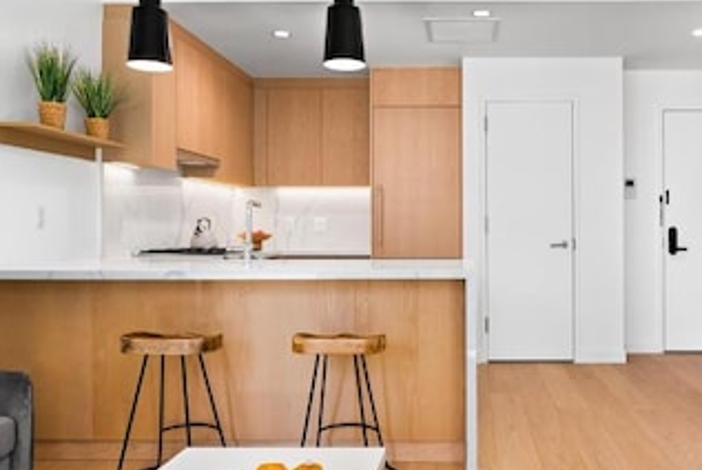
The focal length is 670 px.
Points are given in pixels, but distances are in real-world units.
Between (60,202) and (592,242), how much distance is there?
12.4 ft

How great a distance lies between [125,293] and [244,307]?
559 millimetres

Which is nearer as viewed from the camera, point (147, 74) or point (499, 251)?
point (147, 74)

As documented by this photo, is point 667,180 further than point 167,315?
Yes

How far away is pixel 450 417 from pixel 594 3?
264cm

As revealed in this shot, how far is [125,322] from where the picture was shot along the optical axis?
3403 mm

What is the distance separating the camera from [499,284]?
5429 millimetres

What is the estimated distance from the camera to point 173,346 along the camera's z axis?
2.91 metres

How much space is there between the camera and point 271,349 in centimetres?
332

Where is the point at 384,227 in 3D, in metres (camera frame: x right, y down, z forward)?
(0.30, -0.07, 5.64)

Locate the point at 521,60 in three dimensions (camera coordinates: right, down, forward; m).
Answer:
(1.41, -1.43, 5.36)

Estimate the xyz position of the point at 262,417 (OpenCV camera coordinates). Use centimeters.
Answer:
(-40, 87, 332)

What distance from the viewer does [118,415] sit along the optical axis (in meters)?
3.41

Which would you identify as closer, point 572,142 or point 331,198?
point 572,142

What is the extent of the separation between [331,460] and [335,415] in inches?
50.3

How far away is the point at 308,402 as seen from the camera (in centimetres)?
323

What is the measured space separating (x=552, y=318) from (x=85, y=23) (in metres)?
3.90

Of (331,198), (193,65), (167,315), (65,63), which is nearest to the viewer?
(167,315)

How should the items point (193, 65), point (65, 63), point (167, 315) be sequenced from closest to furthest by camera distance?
point (167, 315), point (65, 63), point (193, 65)

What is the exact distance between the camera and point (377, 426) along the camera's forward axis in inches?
124

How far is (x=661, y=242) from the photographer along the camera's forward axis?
5.46 meters

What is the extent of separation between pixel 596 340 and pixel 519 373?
79 cm

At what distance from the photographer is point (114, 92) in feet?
14.3
